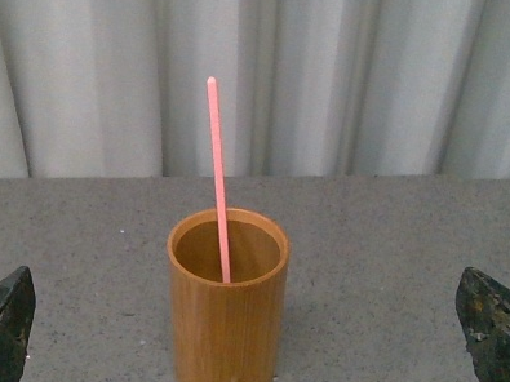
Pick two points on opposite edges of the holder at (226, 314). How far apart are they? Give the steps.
Physical span: about 7.5 cm
Edges: (172, 309), (282, 309)
Apparent span = 282 - 172 = 110 px
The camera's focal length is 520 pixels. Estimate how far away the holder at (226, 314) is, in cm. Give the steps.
Depth = focal length * physical span / apparent span = 520 * 7.5 / 110 = 35.5 cm
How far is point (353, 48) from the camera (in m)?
0.603
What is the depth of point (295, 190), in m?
0.649
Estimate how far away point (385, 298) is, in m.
0.486
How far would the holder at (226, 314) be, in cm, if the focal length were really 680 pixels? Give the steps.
Depth = focal length * physical span / apparent span = 680 * 7.5 / 110 = 46.4 cm
